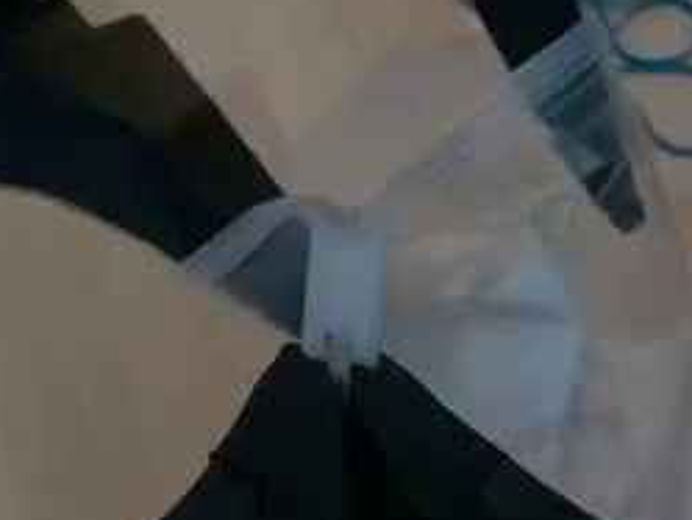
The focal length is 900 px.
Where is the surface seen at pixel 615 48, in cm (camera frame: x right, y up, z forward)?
(10.5, 8.4, 36.4)

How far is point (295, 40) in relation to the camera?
0.365 meters

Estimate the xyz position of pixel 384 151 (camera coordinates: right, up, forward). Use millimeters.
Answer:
(14, 42, 352)

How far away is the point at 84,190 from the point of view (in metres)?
0.122

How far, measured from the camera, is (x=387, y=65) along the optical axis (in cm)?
36.2

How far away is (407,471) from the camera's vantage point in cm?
7.5

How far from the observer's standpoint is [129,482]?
1.024 feet

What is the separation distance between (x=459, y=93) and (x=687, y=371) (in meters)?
0.132

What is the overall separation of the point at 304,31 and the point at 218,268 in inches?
10.12

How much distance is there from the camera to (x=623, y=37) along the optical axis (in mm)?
366

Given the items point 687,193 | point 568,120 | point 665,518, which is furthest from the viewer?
point 687,193

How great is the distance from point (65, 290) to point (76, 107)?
0.230 meters

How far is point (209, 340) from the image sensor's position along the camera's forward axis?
32.8 centimetres

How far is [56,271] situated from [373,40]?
0.156m

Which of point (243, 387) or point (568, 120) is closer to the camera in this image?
point (568, 120)

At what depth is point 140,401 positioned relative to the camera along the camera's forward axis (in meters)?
0.320

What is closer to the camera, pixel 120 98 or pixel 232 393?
pixel 120 98

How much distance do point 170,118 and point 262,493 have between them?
0.076 m

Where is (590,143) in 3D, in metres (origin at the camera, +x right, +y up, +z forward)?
(0.033, 0.016, 0.125)

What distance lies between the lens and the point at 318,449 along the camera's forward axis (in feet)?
0.252

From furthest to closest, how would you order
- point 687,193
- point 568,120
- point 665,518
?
1. point 687,193
2. point 665,518
3. point 568,120

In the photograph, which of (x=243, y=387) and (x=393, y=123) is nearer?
(x=243, y=387)
